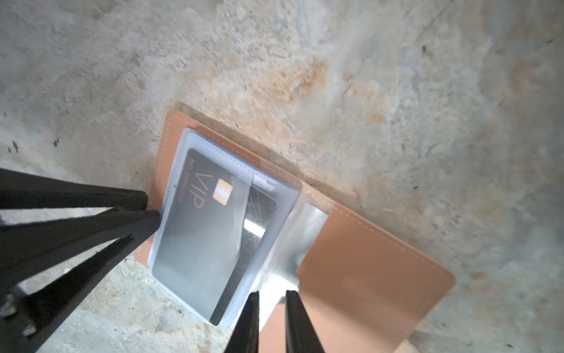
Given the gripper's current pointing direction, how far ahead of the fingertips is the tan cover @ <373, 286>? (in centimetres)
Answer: 1.1
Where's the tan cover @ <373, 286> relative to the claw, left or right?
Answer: right
